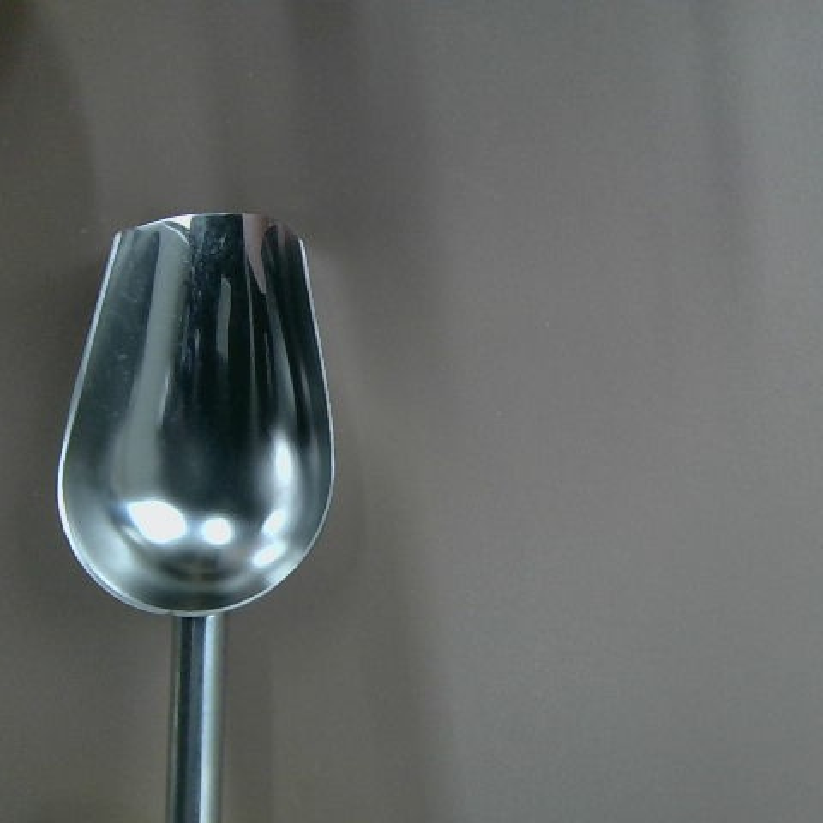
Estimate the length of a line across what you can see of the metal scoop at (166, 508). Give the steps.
Physical size ≈ 9.3 cm
Endpoints: (57, 487), (316, 539)
Size in pixels = √((316 − 57)² + (539 − 487)²) = 264 px
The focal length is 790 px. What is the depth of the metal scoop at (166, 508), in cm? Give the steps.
Distance from the camera = focal length × physical size / size in pixels = 790 × 9.3 / 264 = 27.8 cm
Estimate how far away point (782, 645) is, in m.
0.321
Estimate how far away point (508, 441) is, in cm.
31.6
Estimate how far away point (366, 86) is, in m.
0.304
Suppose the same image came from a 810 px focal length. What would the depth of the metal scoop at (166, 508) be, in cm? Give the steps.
Distance from the camera = focal length × physical size / size in pixels = 810 × 9.3 / 264 = 28.5 cm
